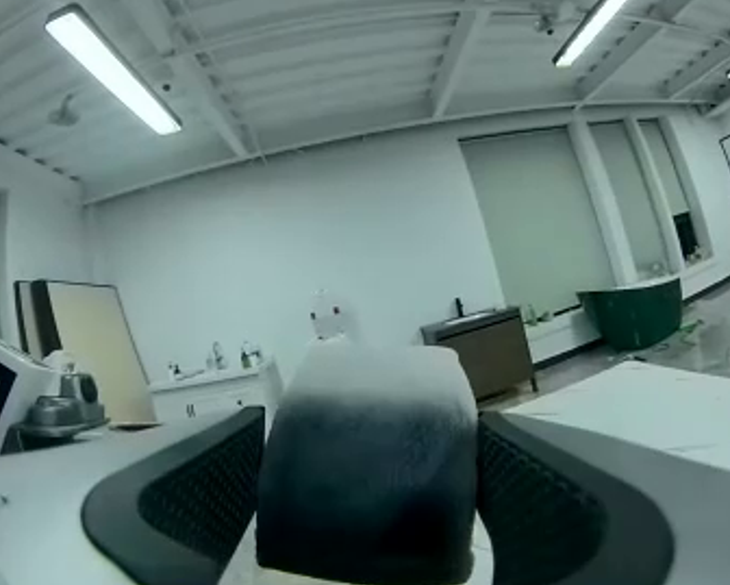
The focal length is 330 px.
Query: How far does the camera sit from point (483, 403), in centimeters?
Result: I'd estimate 268.1 centimeters.
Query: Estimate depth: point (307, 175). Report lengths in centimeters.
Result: The camera is 311.2 centimeters from point (307, 175).
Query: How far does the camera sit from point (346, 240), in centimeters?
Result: The camera is 309.5 centimeters from point (346, 240).
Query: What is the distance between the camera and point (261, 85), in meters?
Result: 2.240 meters.
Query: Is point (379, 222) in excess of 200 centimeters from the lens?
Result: yes
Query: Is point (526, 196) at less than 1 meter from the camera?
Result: no
